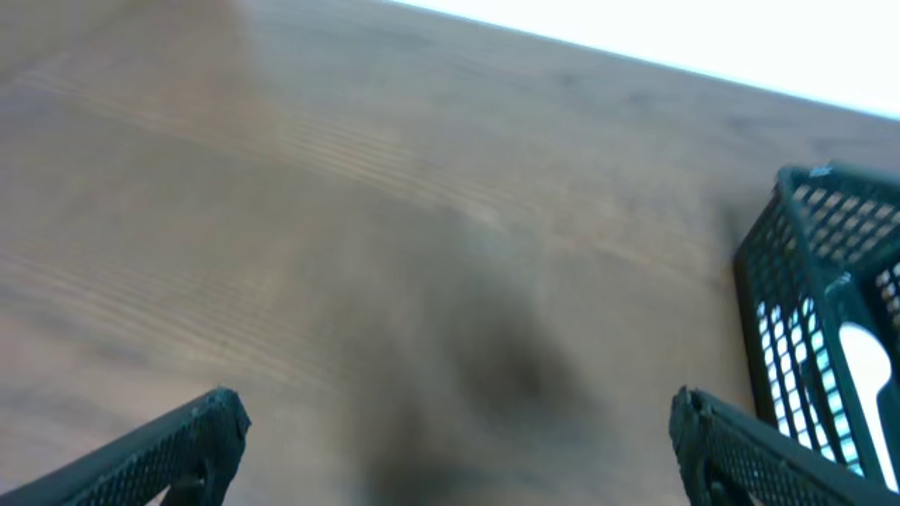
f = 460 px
axial distance tip to the white spoon	19.8 cm.
the white spoon left/right of gripper	Right.
